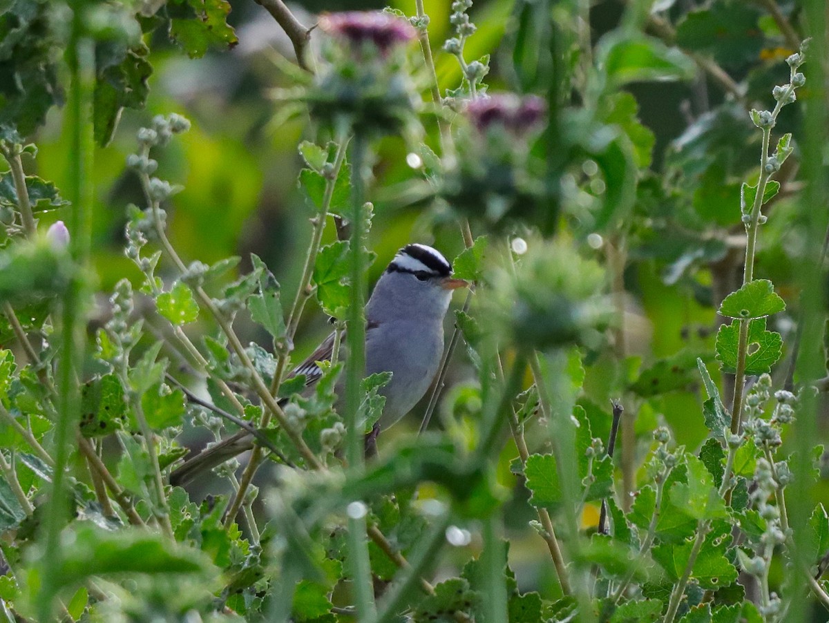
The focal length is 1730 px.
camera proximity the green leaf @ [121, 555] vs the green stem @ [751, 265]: the green leaf
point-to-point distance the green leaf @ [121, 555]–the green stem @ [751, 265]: 36.5 cm
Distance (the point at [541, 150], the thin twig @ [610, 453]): 26.3 cm
